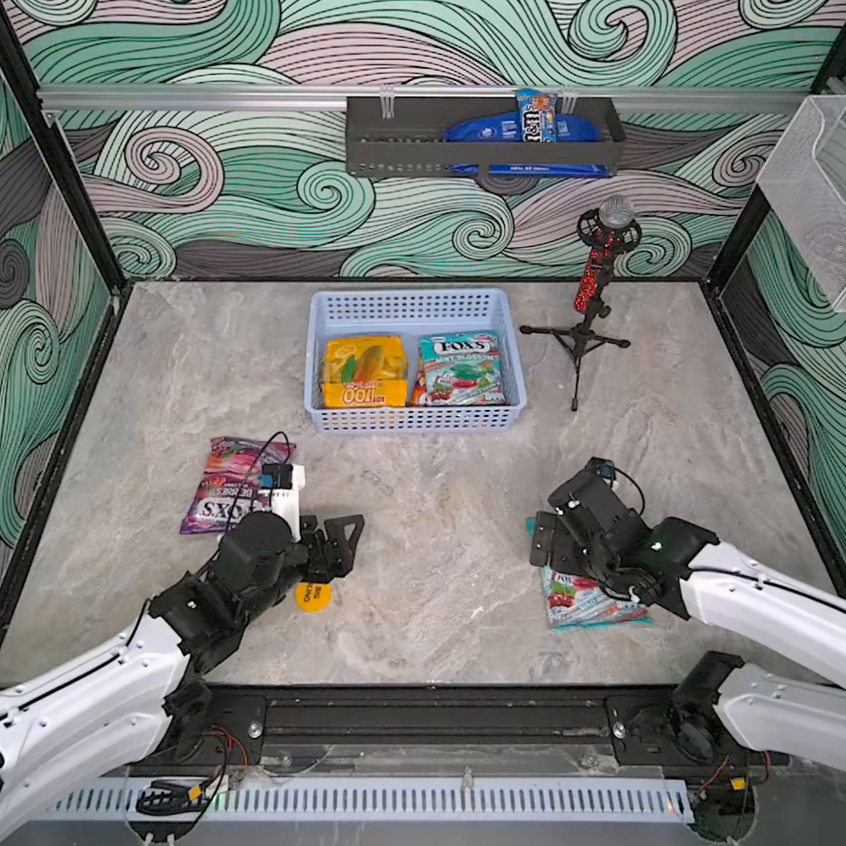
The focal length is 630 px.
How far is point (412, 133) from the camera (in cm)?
97.3
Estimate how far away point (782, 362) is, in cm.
108.4
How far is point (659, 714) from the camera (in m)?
0.76
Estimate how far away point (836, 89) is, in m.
0.92
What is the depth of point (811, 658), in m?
0.49
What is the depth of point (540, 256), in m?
1.23
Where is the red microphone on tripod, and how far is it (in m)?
(613, 225), 0.961 m
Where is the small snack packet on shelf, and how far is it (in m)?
(538, 107), 0.929 m
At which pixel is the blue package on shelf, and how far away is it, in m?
(481, 128), 0.950 m
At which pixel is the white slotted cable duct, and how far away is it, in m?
(658, 801), 0.707 m
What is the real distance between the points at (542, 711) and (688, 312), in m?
0.76
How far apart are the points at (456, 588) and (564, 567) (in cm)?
16.5
